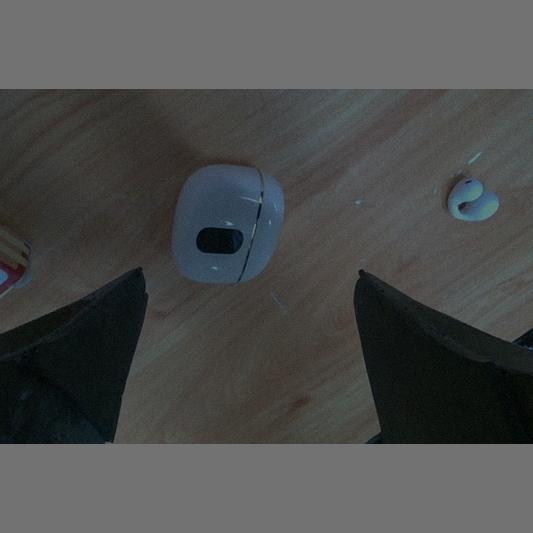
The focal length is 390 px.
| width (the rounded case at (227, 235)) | 43mm |
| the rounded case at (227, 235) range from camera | 156mm |
